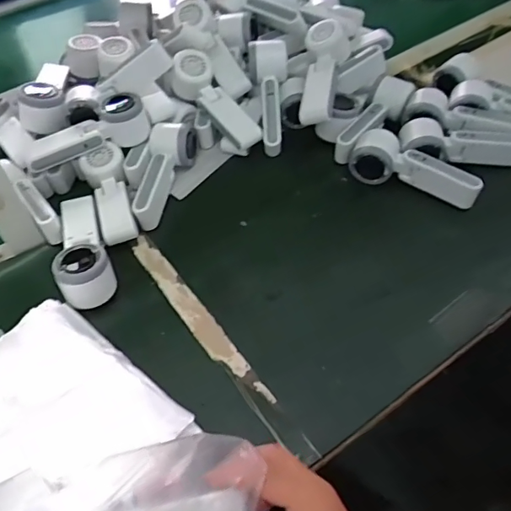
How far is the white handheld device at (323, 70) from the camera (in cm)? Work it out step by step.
Endpoints: (329, 18), (320, 122)
Physical size: about 14.3 cm
Apparent size = sqrt((329 - 320)^2 + (122 - 18)^2) = 104 px
Focal length: about 510 px
Depth = focal length * physical size / apparent size = 510 * 14.3 / 104 = 70.1 cm
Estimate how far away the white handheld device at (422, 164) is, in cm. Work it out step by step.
Endpoints: (354, 145), (473, 204)
Physical size: about 17.3 cm
Apparent size = sqrt((473 - 354)^2 + (204 - 145)^2) = 133 px
Depth = focal length * physical size / apparent size = 510 * 17.3 / 133 = 66.3 cm
